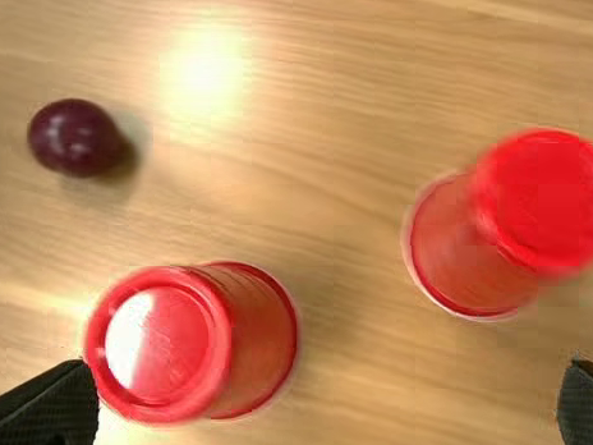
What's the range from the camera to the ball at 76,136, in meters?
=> 0.301 meters
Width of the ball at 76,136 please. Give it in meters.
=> 0.051 meters
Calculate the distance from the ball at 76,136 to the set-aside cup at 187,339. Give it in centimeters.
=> 17.1 centimeters
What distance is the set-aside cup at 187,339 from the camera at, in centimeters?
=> 19.8 centimeters
